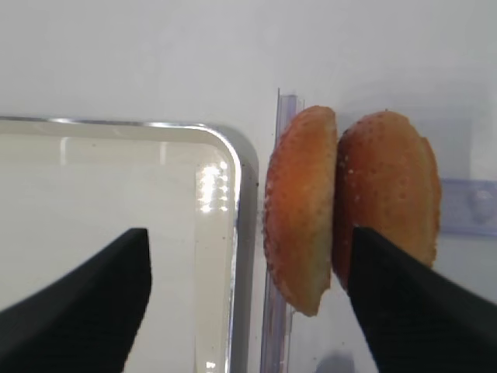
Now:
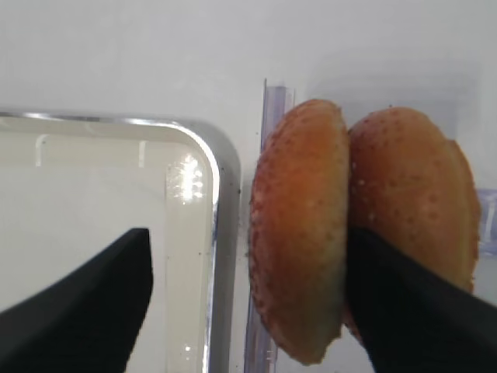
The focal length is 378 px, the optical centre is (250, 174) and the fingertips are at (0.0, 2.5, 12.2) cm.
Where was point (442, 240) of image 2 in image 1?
[409, 214]
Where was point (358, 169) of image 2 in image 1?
[349, 160]
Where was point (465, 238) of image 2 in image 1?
[429, 212]
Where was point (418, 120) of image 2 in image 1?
[398, 121]
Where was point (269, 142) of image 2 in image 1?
[278, 141]
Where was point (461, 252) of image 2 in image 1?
[426, 224]
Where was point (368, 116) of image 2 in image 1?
[361, 119]
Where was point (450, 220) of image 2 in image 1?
[416, 198]
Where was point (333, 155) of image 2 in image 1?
[324, 151]
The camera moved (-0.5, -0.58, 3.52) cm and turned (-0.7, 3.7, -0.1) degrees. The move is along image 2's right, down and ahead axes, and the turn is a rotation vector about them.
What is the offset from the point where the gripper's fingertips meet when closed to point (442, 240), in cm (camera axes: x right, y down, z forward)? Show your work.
In image 1: (409, 214)
Lens distortion: small
Without the rotation = (409, 214) rotated by (0.7, -3.7, 0.1) degrees = (381, 209)
Parallax in x = 381 − 442 = -61 px
Pixels from centre = 381 − 250 = 131 px
Depth = (focal length × move right − pixels from centre × move ahead) / parallax = (378 × (-0.5) − 131 × 3.52) / (-61) = (-189 − 461.12) / (-61) = -650.12 / (-61) = 10.7 cm
Right of the camera = (x − centre x) × depth / focal length = (442 − 250) × 10.7 / 378 = 5.4 cm
Down from the camera = (y − centre y) × depth / focal length = (240 − 174) × 10.7 / 378 = 1.9 cm
Offset = (right, down, depth) − fingertips = (5.4, 1.9, 10.7) − (0.0, 2.5, 12.2) = (5.4, -0.6, -1.5) cm
Between the fingers? no
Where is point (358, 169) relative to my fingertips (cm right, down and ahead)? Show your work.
In image 1: (349, 160)
Lens distortion: small
Without the rotation = (349, 160) rotated by (0.7, -3.7, 0.1) degrees = (323, 156)
Parallax in x = 323 − 358 = -35 px
Pixels from centre = 323 − 250 = 73 px
Depth = (focal length × move right − pixels from centre × move ahead) / parallax = (378 × (-0.5) − 73 × 3.52) / (-35) = (-189 − 256.96) / (-35) = -445.96 / (-35) = 12.7 cm
Right of the camera = (x − centre x) × depth / focal length = (358 − 250) × 12.7 / 378 = 3.6 cm
Down from the camera = (y − centre y) × depth / focal length = (169 − 174) × 12.7 / 378 = -0.2 cm
Offset = (right, down, depth) − fingertips = (3.6, -0.2, 12.7) − (0.0, 2.5, 12.2) = (3.6, -2.7, 0.5) cm
Between the fingers? no
